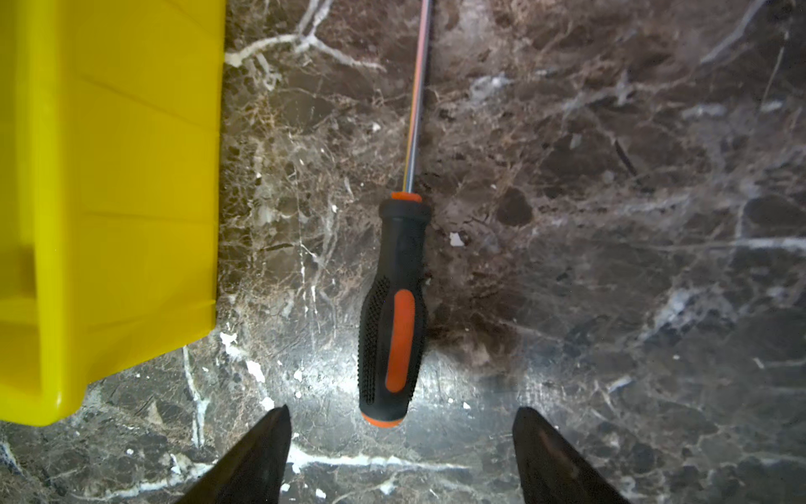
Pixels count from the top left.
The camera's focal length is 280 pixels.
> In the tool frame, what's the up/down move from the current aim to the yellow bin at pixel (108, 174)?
up: 6.4 cm
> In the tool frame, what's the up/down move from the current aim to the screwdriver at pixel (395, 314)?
up: 1.3 cm
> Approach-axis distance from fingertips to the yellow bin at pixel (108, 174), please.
5.3 cm
